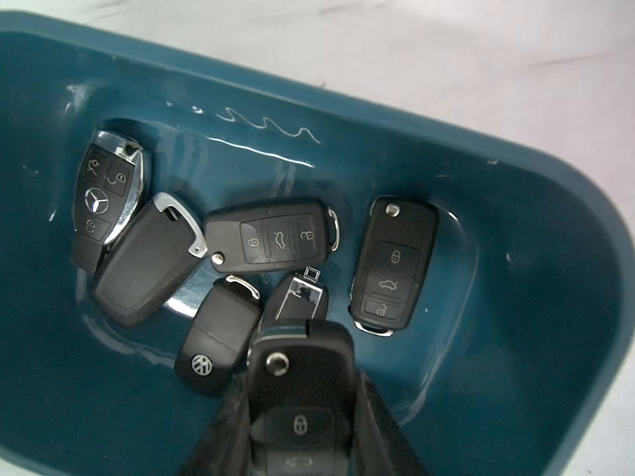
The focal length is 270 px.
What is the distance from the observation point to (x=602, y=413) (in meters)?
0.161

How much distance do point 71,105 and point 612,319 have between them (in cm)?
22.2

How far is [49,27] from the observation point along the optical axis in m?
0.076

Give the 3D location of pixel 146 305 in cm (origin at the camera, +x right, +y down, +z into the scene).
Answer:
(-9.6, 3.5, 14.4)

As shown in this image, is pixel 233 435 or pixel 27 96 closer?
pixel 233 435

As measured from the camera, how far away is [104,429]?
12.6 cm

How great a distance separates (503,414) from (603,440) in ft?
0.348

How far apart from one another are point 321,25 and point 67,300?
197 millimetres

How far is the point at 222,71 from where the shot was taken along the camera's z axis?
0.077 metres

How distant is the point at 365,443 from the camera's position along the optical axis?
0.215 feet

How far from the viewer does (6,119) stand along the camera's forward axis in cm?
9.7

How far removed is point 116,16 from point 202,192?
94 mm

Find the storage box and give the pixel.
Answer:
(549, 288)

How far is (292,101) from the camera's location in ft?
0.255

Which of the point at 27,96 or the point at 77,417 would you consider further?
the point at 77,417

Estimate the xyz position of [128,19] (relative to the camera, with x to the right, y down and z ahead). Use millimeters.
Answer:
(-98, -106, 133)

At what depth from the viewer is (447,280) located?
149 millimetres

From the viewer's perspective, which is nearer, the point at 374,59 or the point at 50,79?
the point at 50,79
